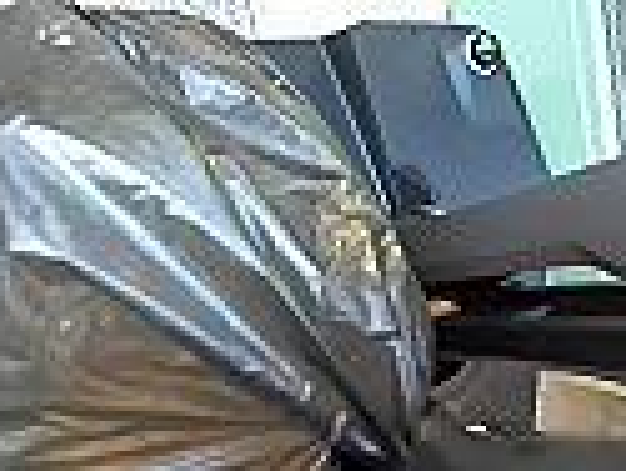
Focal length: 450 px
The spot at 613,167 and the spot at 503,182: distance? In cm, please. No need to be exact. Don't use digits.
Forty-two centimetres.
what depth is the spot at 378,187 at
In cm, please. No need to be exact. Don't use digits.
Fifty-four centimetres.
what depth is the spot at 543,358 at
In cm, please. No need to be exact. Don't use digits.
Twenty centimetres.
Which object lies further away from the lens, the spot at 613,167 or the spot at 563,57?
The spot at 563,57.
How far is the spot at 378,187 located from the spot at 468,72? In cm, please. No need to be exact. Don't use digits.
Twenty-one centimetres.
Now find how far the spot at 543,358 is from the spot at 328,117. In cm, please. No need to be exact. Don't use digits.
Forty-one centimetres.
